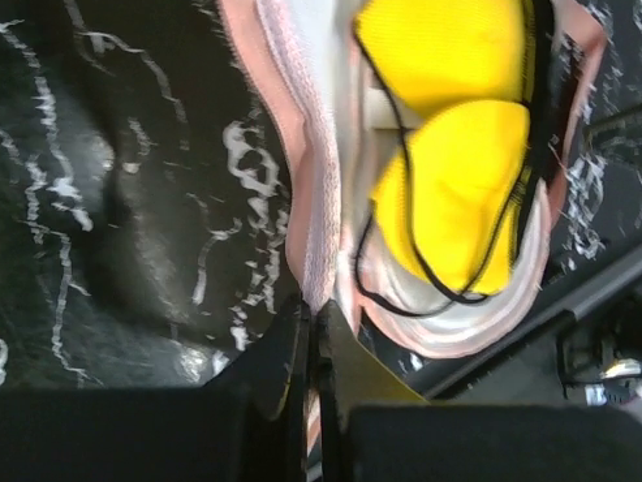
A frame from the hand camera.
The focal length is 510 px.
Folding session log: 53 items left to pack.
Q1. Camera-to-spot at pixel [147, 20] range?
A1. 9.3 inches

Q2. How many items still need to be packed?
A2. 53 items

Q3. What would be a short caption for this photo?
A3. Gripper at a pink fabric edge

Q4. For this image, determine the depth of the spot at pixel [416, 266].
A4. 11.6 inches

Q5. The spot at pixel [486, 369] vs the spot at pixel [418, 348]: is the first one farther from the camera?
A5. Yes

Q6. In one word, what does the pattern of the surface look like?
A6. Marble

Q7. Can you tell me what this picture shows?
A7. A dark gripper is at the edge of an open pink and white fabric item holding something yellow with black cords, on a black surface with white veins.

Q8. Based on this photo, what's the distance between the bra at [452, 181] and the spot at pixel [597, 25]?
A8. 9.0 inches

